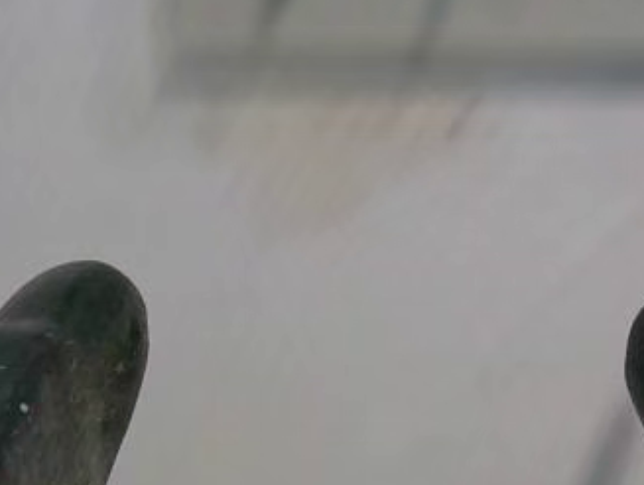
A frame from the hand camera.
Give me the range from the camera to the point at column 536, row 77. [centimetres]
Approx. 26 cm.
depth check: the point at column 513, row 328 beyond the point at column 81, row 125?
Yes.
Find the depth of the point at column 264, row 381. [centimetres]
Approx. 30 cm.
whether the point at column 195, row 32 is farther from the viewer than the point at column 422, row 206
No.
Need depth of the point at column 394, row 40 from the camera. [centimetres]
Approx. 24 cm.
